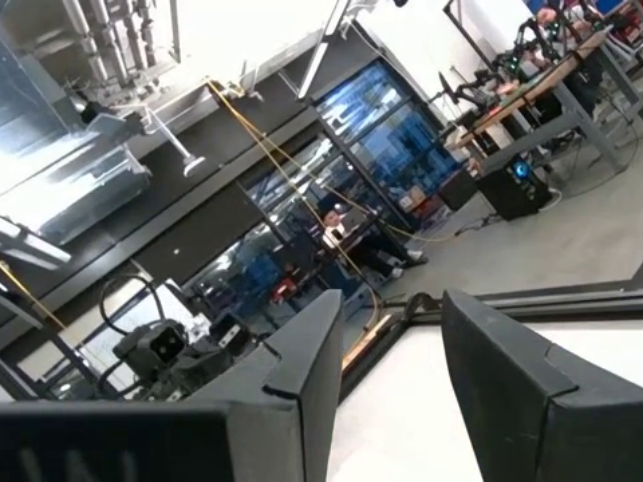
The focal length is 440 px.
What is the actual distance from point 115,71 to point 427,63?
10.081 feet

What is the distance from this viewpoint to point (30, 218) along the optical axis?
4.00m

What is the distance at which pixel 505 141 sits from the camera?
3.58m

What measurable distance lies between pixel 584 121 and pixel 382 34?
2.65 meters

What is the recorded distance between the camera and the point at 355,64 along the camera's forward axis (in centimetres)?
493.6

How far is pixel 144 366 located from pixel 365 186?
4352mm

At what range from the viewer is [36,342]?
3.76m

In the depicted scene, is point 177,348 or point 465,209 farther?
point 465,209

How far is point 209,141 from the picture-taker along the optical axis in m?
4.62

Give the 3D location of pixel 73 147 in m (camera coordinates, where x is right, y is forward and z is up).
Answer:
(-2.001, 3.716, 0.755)

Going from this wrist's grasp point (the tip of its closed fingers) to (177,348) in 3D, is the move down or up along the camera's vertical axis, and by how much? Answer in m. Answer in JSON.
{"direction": "down", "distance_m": 0.132}

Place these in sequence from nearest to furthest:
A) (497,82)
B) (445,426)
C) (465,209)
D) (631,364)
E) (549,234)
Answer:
(631,364) → (445,426) → (549,234) → (497,82) → (465,209)

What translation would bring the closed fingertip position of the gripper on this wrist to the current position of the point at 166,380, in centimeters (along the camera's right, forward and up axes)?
(-21.9, 47.7, -16.3)

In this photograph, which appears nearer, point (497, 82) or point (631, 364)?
point (631, 364)

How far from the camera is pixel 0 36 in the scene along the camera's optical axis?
8.194ft

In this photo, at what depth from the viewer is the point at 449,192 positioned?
16.719 feet

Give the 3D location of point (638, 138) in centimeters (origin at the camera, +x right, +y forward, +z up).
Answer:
(242.0, 310.7, 78.5)

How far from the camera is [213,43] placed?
3.91 m

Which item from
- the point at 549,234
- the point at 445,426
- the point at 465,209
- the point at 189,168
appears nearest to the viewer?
the point at 445,426

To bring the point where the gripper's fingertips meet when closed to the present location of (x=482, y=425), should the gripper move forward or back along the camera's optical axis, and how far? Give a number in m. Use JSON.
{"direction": "back", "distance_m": 0.027}

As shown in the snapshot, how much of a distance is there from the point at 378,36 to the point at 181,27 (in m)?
2.21

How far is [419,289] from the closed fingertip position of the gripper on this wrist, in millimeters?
4083

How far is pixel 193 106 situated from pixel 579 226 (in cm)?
362.3

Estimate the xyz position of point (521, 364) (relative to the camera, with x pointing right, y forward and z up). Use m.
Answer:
(0.032, 0.067, -0.020)

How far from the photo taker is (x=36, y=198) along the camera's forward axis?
3891mm

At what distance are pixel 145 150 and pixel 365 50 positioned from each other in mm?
2621
